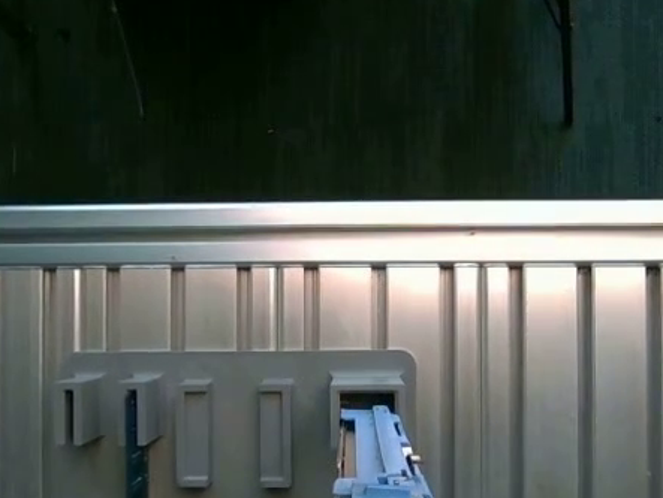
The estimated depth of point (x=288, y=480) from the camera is 31.5 cm.
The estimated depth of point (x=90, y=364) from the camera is 33.6 cm.
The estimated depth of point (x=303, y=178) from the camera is 114.6 cm.
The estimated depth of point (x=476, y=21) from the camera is 114.9 cm.
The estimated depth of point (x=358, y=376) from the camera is 32.6 cm.
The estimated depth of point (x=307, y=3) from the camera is 117.8 cm.
